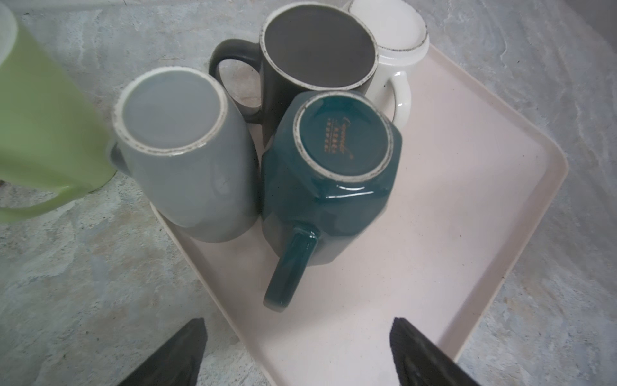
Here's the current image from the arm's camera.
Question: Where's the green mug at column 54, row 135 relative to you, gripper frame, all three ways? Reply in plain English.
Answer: 15.3 cm to the left, 6.4 cm up and 8.2 cm forward to get there.

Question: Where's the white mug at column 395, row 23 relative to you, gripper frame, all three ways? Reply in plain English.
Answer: 8.5 cm to the right, 13.5 cm up and 16.4 cm forward to get there.

